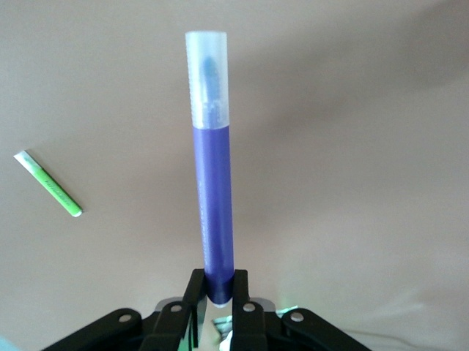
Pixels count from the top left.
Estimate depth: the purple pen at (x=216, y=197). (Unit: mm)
129

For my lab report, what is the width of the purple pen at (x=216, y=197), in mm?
15

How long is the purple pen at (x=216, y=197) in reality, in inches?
5.1

